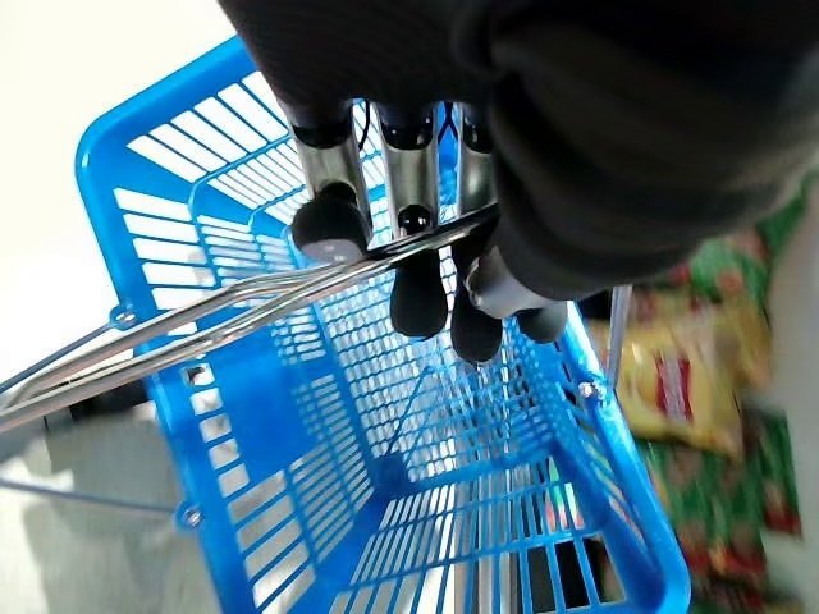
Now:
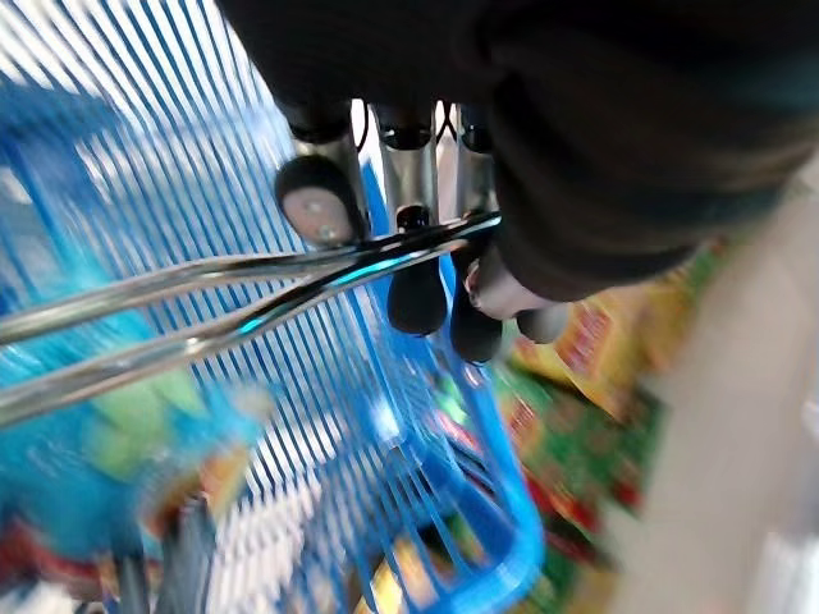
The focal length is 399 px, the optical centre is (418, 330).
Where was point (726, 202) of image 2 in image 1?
on the gripper
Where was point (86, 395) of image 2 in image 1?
moved
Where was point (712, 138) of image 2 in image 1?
on the gripper
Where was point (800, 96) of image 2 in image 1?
on the gripper
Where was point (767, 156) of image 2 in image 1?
on the gripper
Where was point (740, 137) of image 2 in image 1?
on the gripper
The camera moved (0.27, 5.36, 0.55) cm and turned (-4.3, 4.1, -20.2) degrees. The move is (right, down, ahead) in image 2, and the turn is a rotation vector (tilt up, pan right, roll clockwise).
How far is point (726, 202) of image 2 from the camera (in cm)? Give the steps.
In image 1: it moves with the camera, so can't triangulate
Estimated depth ≈ 5.5 cm
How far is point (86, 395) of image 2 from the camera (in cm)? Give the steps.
In image 1: it moved, so can't triangulate
Estimated depth ≈ 9.6 cm
